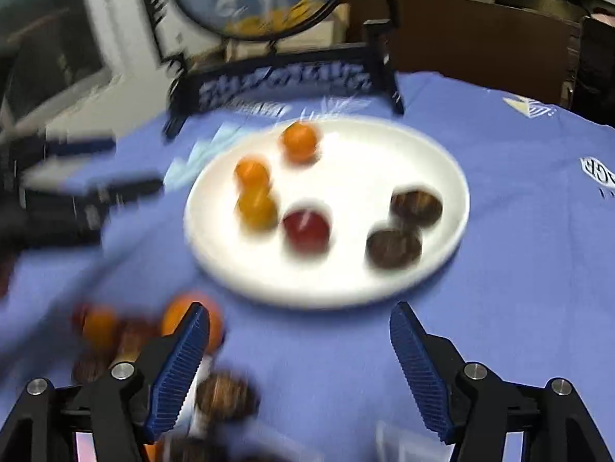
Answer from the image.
Side to side, the width of the small orange fruit seen at (300, 138) is about 1.5 inches.
The camera is separated from the white plate seen at (367, 157) by 13.6 inches.
